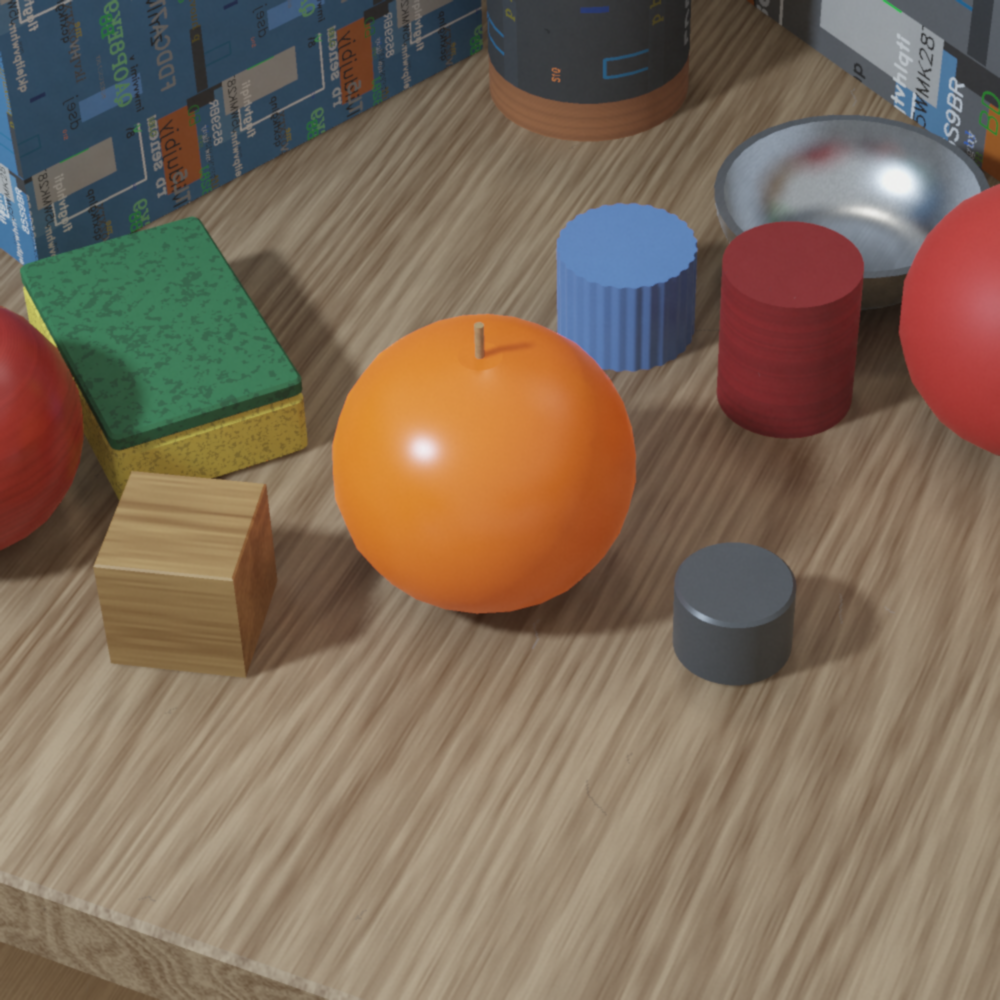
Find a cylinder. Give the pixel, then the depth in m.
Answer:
(788, 328), 0.716 m

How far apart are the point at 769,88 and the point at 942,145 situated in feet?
0.30

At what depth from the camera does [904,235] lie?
0.81 metres

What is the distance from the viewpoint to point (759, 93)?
0.87 metres

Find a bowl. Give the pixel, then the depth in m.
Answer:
[850, 188], 0.818 m

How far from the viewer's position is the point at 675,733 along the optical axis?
0.66 m

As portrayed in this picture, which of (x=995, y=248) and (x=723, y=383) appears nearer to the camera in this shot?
(x=995, y=248)

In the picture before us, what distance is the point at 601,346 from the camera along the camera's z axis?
0.76 m

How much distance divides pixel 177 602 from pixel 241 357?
0.10 m

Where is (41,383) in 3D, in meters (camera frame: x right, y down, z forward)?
(-0.122, -0.031, 0.684)

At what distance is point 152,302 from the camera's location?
0.75 m

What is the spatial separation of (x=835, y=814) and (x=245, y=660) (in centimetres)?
15.9

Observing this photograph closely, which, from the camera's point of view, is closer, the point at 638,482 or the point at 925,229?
the point at 638,482

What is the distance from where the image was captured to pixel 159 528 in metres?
0.67

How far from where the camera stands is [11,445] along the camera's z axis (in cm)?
67.5

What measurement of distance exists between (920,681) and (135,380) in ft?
0.77

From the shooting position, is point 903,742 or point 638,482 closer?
point 903,742

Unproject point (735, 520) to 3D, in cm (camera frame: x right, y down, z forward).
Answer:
(6.6, 0.6, 71.9)

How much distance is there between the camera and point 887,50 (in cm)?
85.6
